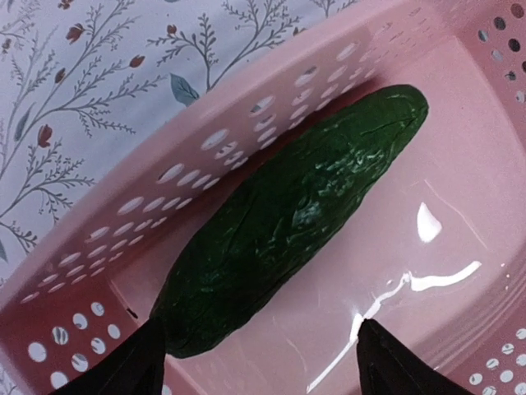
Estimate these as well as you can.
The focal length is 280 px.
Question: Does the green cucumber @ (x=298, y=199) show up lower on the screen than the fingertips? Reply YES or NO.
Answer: NO

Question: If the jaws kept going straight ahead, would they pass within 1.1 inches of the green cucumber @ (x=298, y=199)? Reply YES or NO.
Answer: NO

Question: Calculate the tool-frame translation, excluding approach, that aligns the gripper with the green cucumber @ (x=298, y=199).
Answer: right: 0.5 inches; up: 1.7 inches

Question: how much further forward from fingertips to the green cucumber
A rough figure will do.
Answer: approx. 1 inch

